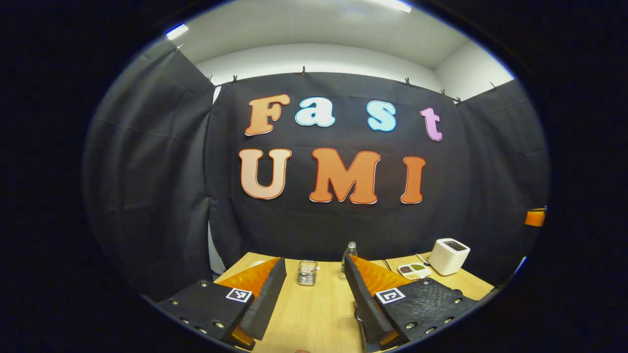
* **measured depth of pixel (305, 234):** 81.9 centimeters
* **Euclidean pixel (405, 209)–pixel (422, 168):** 28.4 centimeters
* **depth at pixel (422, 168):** 74.7 centimeters
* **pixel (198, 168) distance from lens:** 76.5 centimeters
